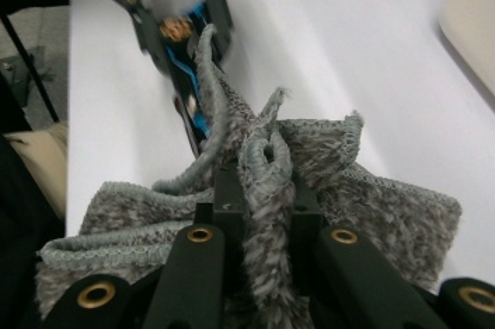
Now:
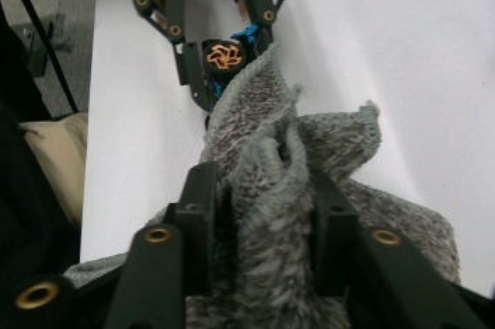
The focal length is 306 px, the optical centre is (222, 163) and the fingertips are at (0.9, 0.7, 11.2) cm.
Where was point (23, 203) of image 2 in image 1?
[11, 201]
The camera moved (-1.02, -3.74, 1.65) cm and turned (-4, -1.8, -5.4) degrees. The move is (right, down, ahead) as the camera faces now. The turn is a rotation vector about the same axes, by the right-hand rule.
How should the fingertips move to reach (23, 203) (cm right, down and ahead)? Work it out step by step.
Match in image 1: (11, 201)
Lens distortion: small
Without the rotation = (11, 201) rotated by (4, 1.8, 5.4) degrees = (24, 160)
Parallax in y = 160 − 203 = -43 px
Pixels from centre = 160 − 163 = -3 px
Depth = (focal length × move down − pixels from centre × move ahead) / parallax = (306 × (-3.74) − (-3) × 1.65) / (-43) = (-1144.44 − (-4.95)) / (-43) = -1139.49 / (-43) = 26.5 cm
Right of the camera ≈ -17.5 cm
Down from the camera ≈ 3.5 cm
From the fingertips = (right, down, depth) − fingertips = (-17.5, 3.5, 26.5) − (0.9, 0.7, 11.2) = (-18.4, 2.8, 15.3) cm
Is that point where the fingertips would close? no
